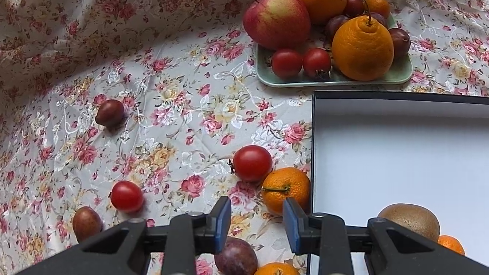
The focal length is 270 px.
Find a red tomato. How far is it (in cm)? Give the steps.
Position in the image: (252, 162)
Edge pixels: (239, 178), (265, 148)
Apparent size = sqrt((265 - 239)^2 + (178 - 148)^2) = 40 px
Actual size ≈ 3.7 cm
Depth = focal length * actual size / apparent size = 270 * 3.7 / 40 = 25.0 cm
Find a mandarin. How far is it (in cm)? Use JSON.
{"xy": [286, 188], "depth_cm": 21.9}
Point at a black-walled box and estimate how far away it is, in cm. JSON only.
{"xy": [415, 106], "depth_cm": 24.2}
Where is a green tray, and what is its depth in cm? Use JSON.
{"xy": [402, 72], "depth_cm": 28.2}
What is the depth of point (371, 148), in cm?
25.3
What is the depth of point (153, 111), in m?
0.32
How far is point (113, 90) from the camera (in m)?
0.35
